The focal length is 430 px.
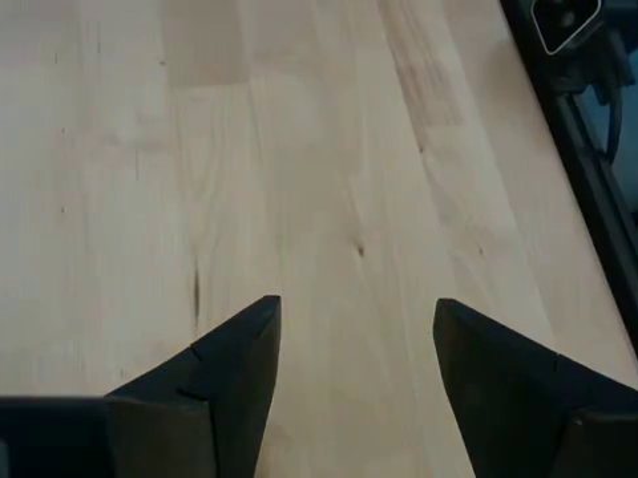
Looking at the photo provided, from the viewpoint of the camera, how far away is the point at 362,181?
248mm

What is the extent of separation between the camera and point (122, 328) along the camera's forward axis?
207 millimetres

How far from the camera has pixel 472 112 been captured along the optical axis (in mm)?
274

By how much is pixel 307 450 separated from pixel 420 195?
14.9cm

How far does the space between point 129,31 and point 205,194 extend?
0.12 metres

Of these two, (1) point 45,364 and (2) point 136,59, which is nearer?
(1) point 45,364

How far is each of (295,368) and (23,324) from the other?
131mm

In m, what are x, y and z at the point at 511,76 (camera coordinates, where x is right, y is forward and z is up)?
(0.129, 0.288, 0.110)

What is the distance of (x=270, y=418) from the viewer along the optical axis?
0.20m

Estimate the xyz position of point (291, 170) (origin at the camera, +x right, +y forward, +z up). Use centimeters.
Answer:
(-1.5, 24.4, 3.9)

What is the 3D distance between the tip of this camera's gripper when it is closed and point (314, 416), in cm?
11.8

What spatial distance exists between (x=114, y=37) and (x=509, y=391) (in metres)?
0.28

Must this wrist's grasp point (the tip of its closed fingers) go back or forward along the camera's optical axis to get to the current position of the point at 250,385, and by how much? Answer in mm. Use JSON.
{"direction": "back", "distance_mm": 35}

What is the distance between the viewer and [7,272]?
0.21 metres

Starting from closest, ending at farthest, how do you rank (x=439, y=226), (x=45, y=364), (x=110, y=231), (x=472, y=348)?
(x=472, y=348), (x=45, y=364), (x=110, y=231), (x=439, y=226)

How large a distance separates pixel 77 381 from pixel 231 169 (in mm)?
130

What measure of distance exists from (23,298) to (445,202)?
0.23 meters

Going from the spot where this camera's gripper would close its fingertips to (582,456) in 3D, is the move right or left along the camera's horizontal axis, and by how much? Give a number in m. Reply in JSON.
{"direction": "right", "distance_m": 0.023}

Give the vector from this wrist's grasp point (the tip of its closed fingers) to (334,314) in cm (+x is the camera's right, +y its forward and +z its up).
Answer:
(-0.3, 11.3, -1.9)

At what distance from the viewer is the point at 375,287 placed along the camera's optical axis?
0.754 ft

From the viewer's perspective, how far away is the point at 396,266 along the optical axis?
9.25 inches

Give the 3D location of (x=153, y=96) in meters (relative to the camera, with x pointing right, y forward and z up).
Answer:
(-0.095, 0.247, 0.082)

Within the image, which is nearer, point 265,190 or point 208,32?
point 265,190

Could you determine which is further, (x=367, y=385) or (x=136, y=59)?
(x=136, y=59)

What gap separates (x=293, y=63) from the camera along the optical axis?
0.27 metres

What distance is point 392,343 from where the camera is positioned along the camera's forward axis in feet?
0.73

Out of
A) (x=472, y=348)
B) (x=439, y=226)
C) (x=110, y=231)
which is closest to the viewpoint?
(x=472, y=348)
